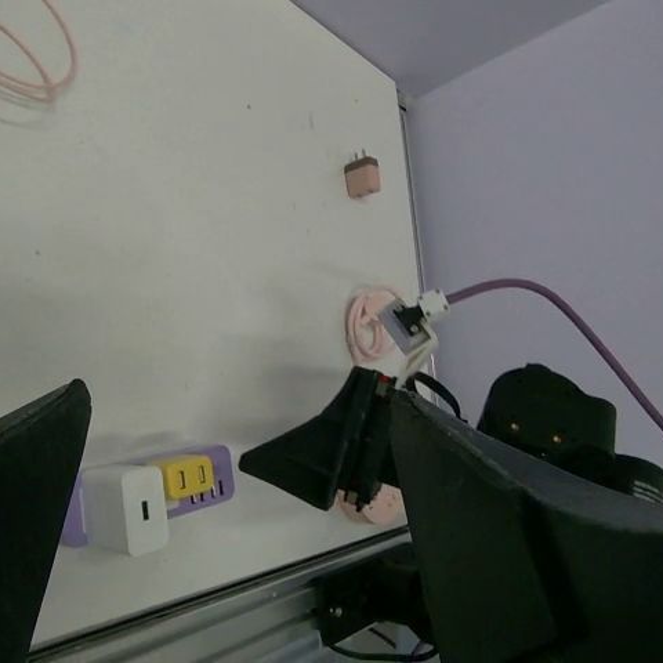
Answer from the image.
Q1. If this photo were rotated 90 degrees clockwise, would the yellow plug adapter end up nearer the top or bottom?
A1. top

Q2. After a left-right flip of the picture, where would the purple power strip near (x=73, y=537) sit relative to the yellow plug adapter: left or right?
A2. right

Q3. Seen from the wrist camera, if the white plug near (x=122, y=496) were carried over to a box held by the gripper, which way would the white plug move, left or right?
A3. right

